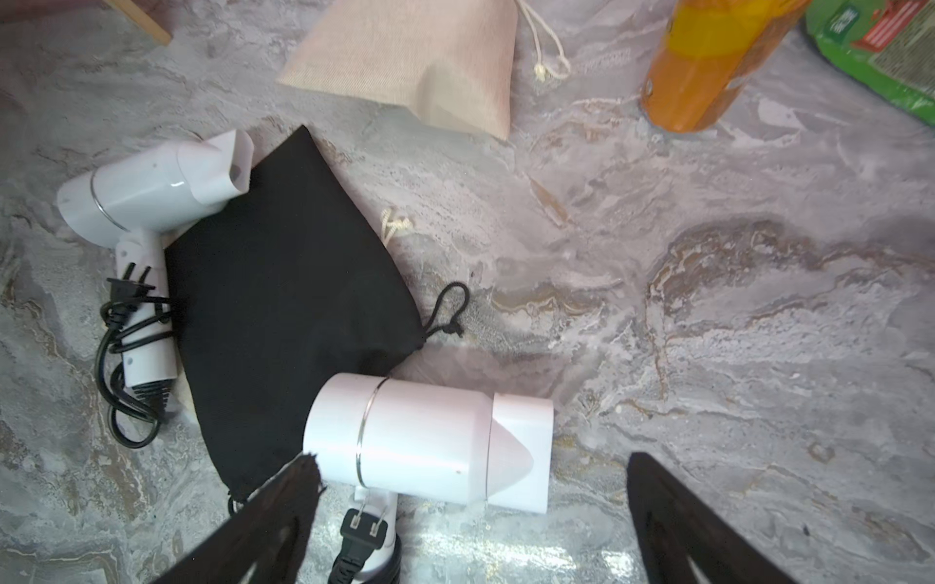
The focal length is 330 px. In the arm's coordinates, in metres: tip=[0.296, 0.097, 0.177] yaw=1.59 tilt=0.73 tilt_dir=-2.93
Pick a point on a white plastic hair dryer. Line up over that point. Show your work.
White plastic hair dryer: pixel (144, 195)
Spot straight below the gripper: (500, 421)
Gap right in the picture ~ -0.304 m
Gap up in the picture ~ 0.164 m
Picture right, in the arm's axes = (cos(yaw), sin(yaw)) = (cos(1.59), sin(1.59)) = (-0.019, 1.000)
Picture up, in the arm's axes = (-sin(yaw), cos(yaw)) = (-1.000, -0.019)
Move = gap right * picture right + gap up * picture up = -0.304 * (-0.019, 1.000) + 0.164 * (-1.000, -0.019) = (-0.158, -0.307) m
New position = tip + move = (0.296, 0.097) + (-0.158, -0.307) = (0.138, -0.210) m
Distance to move = sqrt((-0.158)**2 + (-0.307)**2) = 0.345 m
Lined up before the move (within 0.02 m)? 0.345 >= 0.02, so no
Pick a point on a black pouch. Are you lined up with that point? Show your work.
Black pouch: pixel (293, 305)
Spot straight below the gripper: (500, 421)
Gap right in the picture ~ -0.180 m
Gap up in the picture ~ 0.079 m
Picture right, in the arm's axes = (cos(yaw), sin(yaw)) = (cos(1.59), sin(1.59)) = (-0.019, 1.000)
Picture up, in the arm's axes = (-sin(yaw), cos(yaw)) = (-1.000, -0.019)
Move = gap right * picture right + gap up * picture up = -0.180 * (-0.019, 1.000) + 0.079 * (-1.000, -0.019) = (-0.076, -0.182) m
New position = tip + move = (0.296, 0.097) + (-0.076, -0.182) = (0.220, -0.085) m
Distance to move = sqrt((-0.076)**2 + (-0.182)**2) = 0.197 m
Lined up (within 0.02 m)? 0.197 >= 0.02, so no
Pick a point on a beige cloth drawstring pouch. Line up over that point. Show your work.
Beige cloth drawstring pouch: pixel (423, 55)
Spot straight below the gripper: (500, 421)
Gap right in the picture ~ -0.052 m
Gap up in the picture ~ 0.246 m
Picture right, in the arm's axes = (cos(yaw), sin(yaw)) = (cos(1.59), sin(1.59)) = (-0.019, 1.000)
Picture up, in the arm's axes = (-sin(yaw), cos(yaw)) = (-1.000, -0.019)
Move = gap right * picture right + gap up * picture up = -0.052 * (-0.019, 1.000) + 0.246 * (-1.000, -0.019) = (-0.245, -0.057) m
New position = tip + move = (0.296, 0.097) + (-0.245, -0.057) = (0.051, 0.040) m
Distance to move = sqrt((-0.245)**2 + (-0.057)**2) = 0.252 m
Lined up before the move (within 0.02 m)? 0.252 >= 0.02, so no
